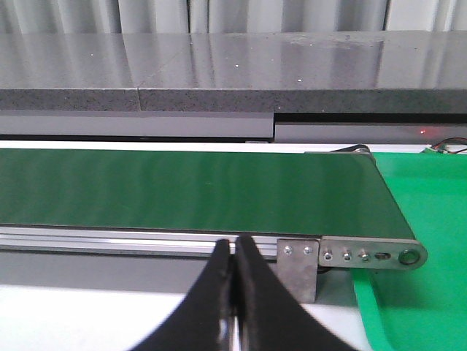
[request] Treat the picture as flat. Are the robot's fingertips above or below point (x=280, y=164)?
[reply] below
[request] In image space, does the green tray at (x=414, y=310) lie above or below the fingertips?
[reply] below
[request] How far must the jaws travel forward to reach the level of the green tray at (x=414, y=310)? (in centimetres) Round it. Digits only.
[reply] 13
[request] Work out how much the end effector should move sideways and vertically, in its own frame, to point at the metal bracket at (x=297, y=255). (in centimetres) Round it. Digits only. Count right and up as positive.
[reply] [5, -9]
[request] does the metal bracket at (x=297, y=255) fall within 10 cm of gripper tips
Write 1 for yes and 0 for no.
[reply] 0
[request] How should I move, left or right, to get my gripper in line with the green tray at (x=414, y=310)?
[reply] right
